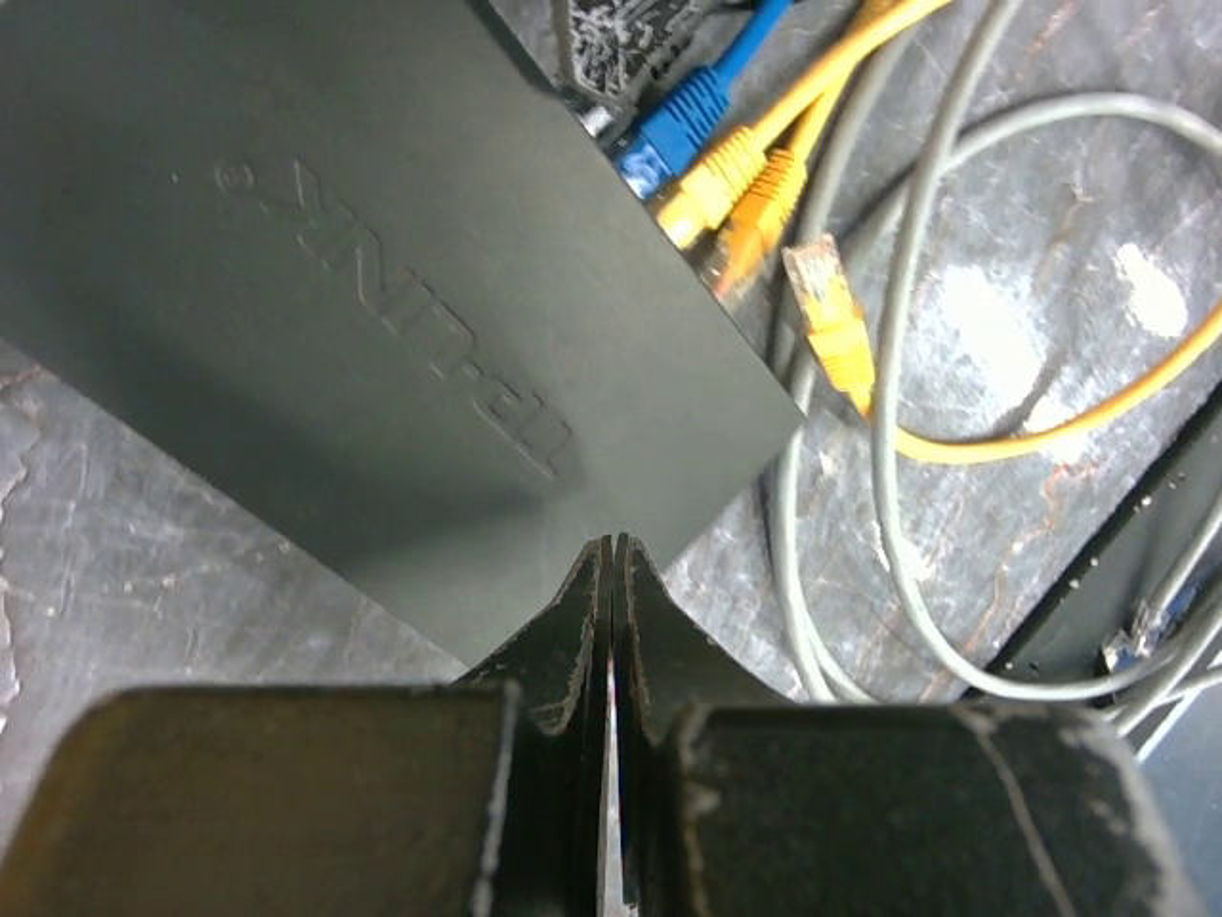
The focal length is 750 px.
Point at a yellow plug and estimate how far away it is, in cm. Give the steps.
Position in the image: (701, 199)
Edges: (692, 167), (732, 207)
Span in pixels = sqrt((732 - 692)**2 + (207 - 167)**2) = 57 px
True span ~ 1.3 cm
Depth = focal length * true span / span in pixels = 750 * 1.3 / 57 = 17.1 cm
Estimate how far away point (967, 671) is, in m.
0.260
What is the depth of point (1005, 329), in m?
0.240
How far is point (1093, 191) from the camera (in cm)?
23.7
